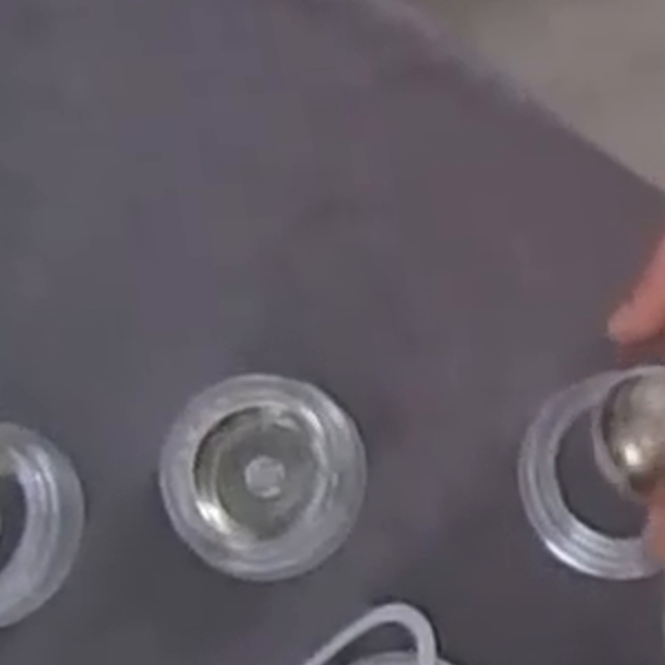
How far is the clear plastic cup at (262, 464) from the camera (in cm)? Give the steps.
Endpoints: (157, 477), (367, 477)
True size ≈ 7.0 cm
Size in pixels = 367 - 157 = 210 px
Focal length ≈ 1420 px
Depth = focal length × true size / size in pixels = 1420 × 7.0 / 210 = 47.3 cm
